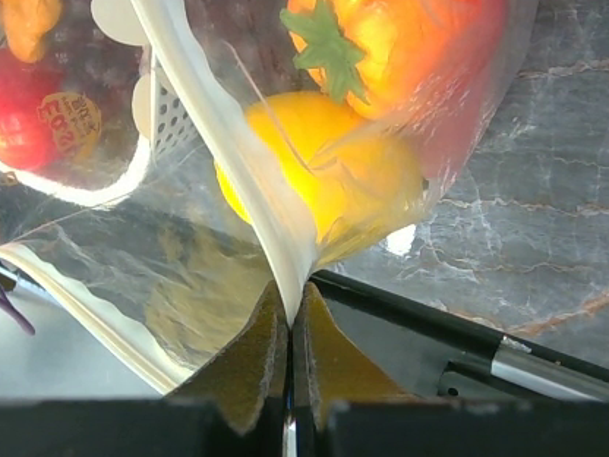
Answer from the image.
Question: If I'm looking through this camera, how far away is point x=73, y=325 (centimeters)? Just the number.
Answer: 58.9

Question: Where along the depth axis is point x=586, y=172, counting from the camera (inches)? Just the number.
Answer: 11.2

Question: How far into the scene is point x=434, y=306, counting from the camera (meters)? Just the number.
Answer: 0.356

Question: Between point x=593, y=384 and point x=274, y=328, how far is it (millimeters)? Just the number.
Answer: 277

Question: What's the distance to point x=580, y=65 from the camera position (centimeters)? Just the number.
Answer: 27.1

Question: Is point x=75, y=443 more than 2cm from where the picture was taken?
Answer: Yes.

